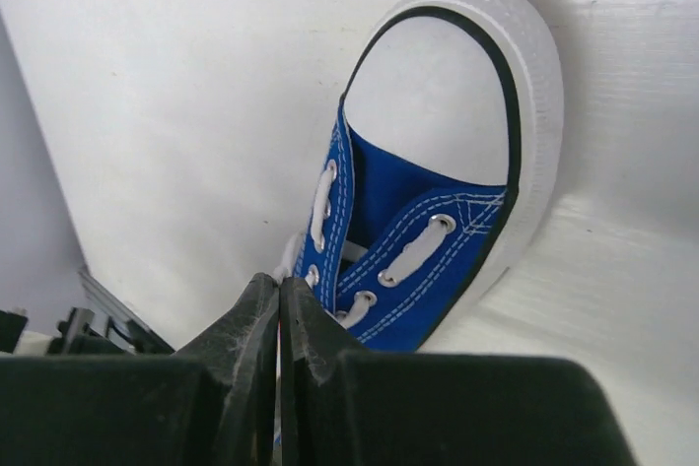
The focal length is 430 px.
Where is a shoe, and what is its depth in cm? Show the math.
Position in the image: (437, 180)
Edges: (333, 129), (545, 208)
Span in the image = √((545 - 333)² + (208 - 129)²) = 226 px
Real span ≈ 8.6 cm
Depth = focal length · real span / span in the image = 430 · 8.6 / 226 = 16.4 cm
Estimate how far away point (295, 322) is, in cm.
9.8
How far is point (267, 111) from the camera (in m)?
0.259
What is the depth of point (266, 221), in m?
0.305
